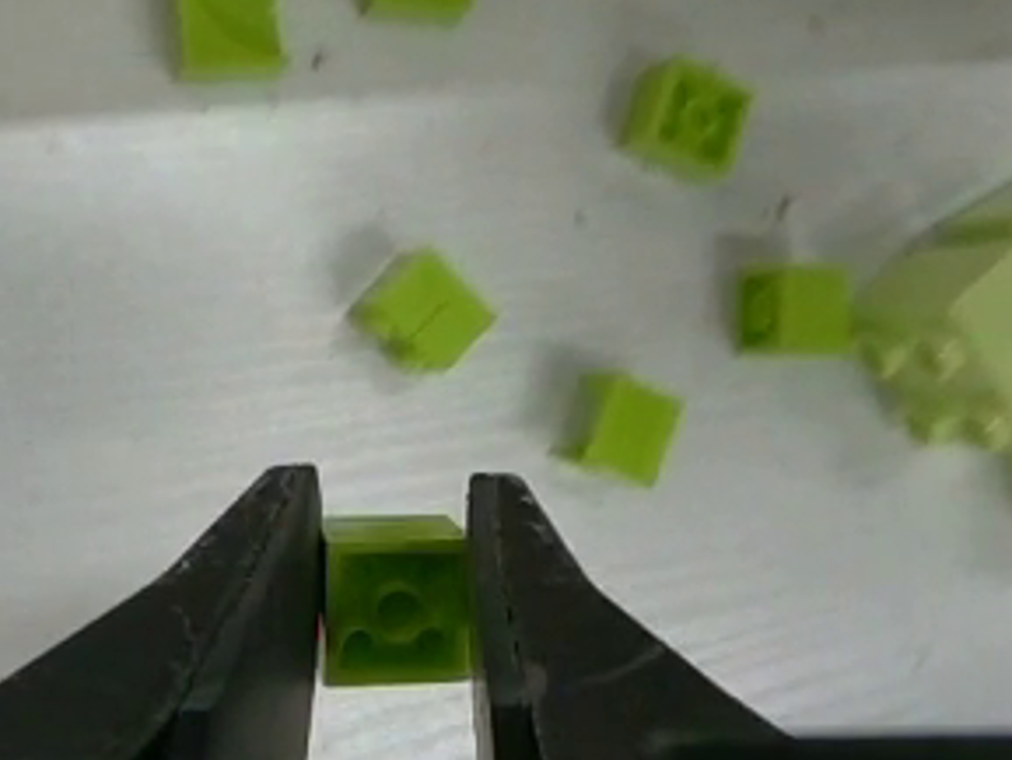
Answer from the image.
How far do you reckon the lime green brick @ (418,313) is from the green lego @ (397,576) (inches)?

2.8 inches

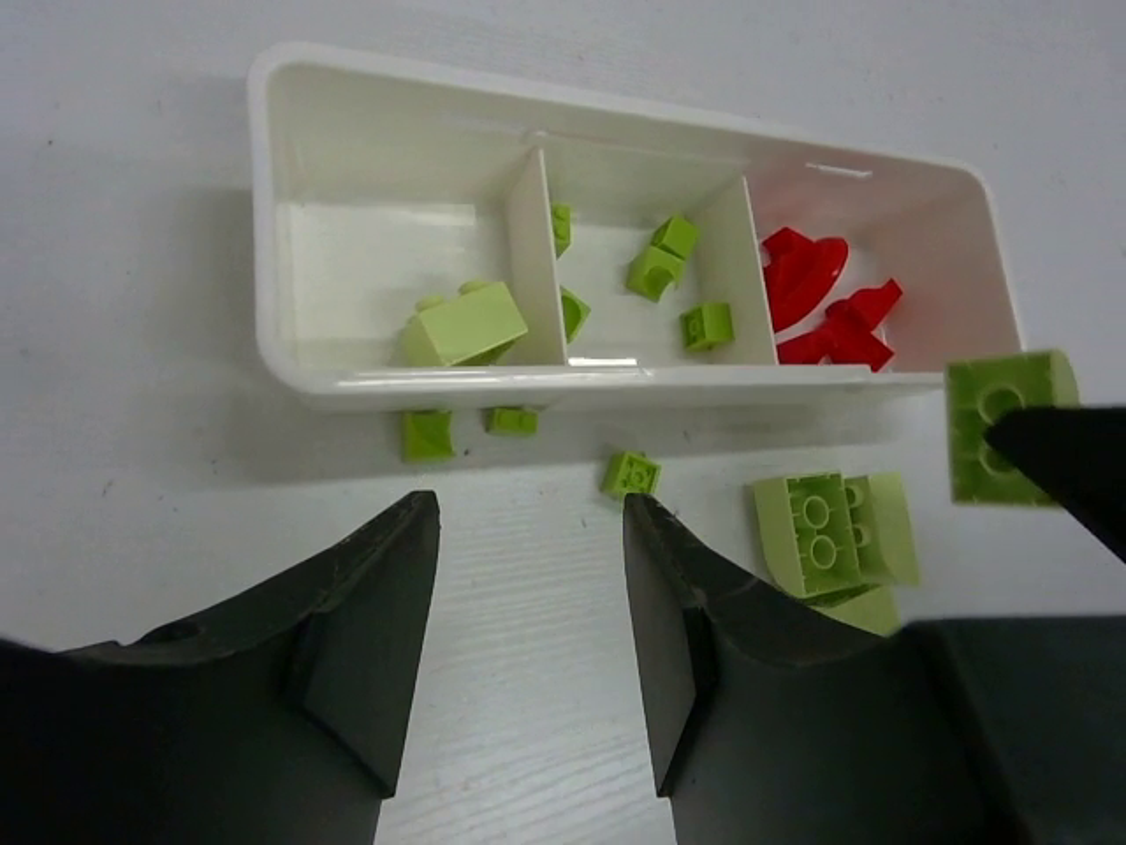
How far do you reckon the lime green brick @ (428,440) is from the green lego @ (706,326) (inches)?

4.7 inches

